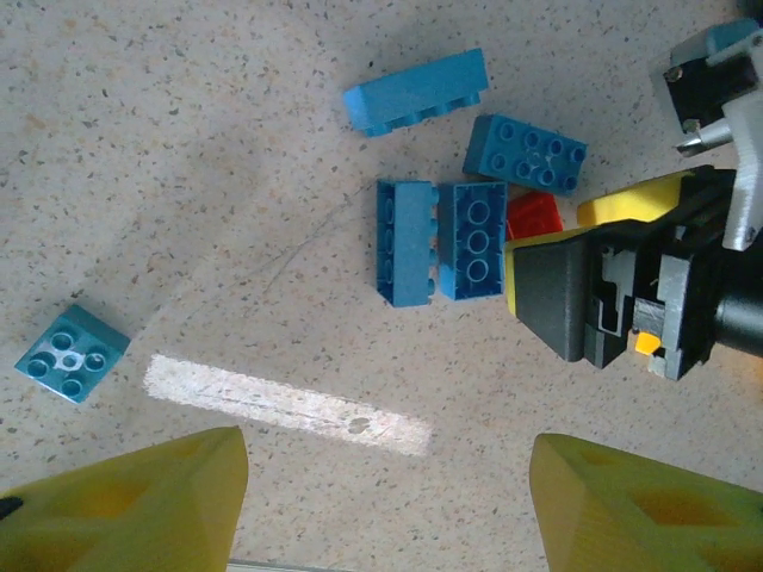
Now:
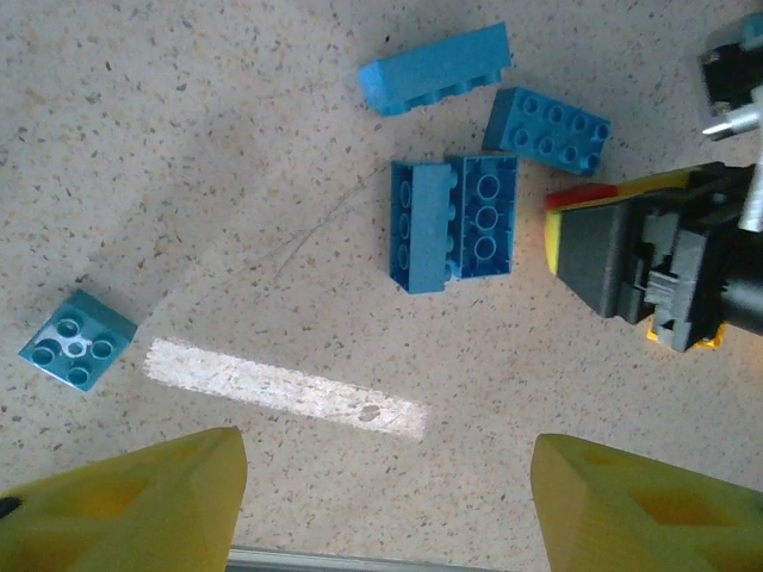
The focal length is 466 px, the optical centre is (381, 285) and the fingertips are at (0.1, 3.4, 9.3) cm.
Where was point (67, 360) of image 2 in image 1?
[61, 373]
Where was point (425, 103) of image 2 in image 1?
[406, 125]
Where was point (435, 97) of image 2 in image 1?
[416, 118]
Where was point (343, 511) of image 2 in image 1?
[334, 524]
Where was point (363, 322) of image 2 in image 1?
[351, 335]
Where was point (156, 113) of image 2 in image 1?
[150, 136]
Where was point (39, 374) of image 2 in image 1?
[35, 387]
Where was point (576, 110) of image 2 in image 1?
[552, 134]
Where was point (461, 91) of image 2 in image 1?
[441, 112]
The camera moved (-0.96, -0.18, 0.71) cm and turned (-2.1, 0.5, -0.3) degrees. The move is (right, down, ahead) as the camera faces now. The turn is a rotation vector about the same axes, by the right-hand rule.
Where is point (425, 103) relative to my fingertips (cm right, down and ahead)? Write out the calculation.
Same point in image 1: (406, 125)
Lens distortion: small
With the camera's turn undone = (406, 125) rotated by (2.1, -0.5, 0.3) degrees = (403, 106)
Parallax in x = 403 − 425 = -22 px
Pixels from centre = 403 − 381 = 22 px
Depth = (focal length × move right − pixels from centre × move ahead) / parallax = (466 × (-0.96) − 22 × 0.71) / (-22) = (-447.36 − 15.62) / (-22) = -462.98 / (-22) = 21.0 cm
Right of the camera = (x − centre x) × depth / focal length = (425 − 381) × 21.0 / 466 = 2.0 cm
Down from the camera = (y − centre y) × depth / focal length = (103 − 285) × 21.0 / 466 = -8.2 cm
From the fingertips = (right, down, depth) − fingertips = (2.0, -8.2, 21.0) − (0.1, 3.4, 9.3) = (1.9, -11.6, 11.7) cm
Is that point where the fingertips would close? no
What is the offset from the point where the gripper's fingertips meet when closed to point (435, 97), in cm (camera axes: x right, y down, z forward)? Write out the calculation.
Same point in image 1: (416, 118)
Lens distortion: small
With the camera's turn undone = (416, 118) rotated by (2.1, -0.5, 0.3) degrees = (413, 99)
Parallax in x = 413 − 435 = -22 px
Pixels from centre = 413 − 381 = 32 px
Depth = (focal length × move right − pixels from centre × move ahead) / parallax = (466 × (-0.96) − 32 × 0.71) / (-22) = (-447.36 − 22.72) / (-22) = -470.08 / (-22) = 21.4 cm
Right of the camera = (x − centre x) × depth / focal length = (435 − 381) × 21.4 / 466 = 2.5 cm
Down from the camera = (y − centre y) × depth / focal length = (97 − 285) × 21.4 / 466 = -8.6 cm
From the fingertips = (right, down, depth) − fingertips = (2.5, -8.6, 21.4) − (0.1, 3.4, 9.3) = (2.4, -12.0, 12.1) cm
Is that point where the fingertips would close? no
